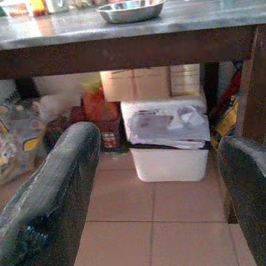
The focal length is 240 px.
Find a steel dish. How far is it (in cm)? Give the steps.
Position in the image: (131, 10)
Edges: (100, 14), (162, 7)
Apparent size = √((162 - 100)² + (14 - 7)²) = 62 px
True size ≈ 13.3 cm
Distance = focal length × true size / apparent size = 240 × 13.3 / 62 = 51.5 cm
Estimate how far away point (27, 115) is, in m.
1.18
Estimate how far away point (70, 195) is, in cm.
6.6
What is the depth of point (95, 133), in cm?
9.8
